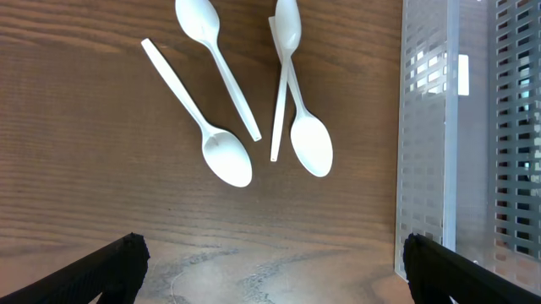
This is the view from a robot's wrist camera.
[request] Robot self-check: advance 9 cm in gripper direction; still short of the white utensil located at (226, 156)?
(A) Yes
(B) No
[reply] A
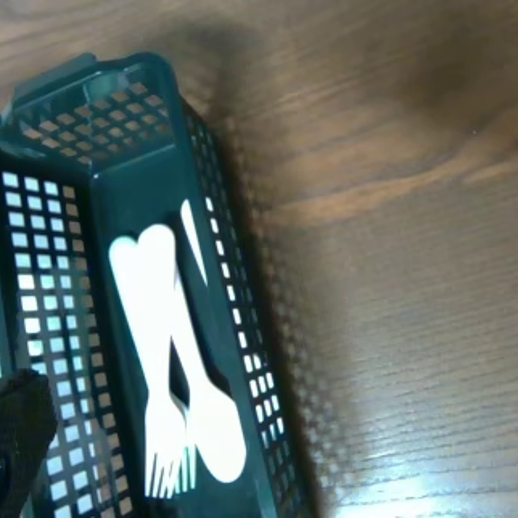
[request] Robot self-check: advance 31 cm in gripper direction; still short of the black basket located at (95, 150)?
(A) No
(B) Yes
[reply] A
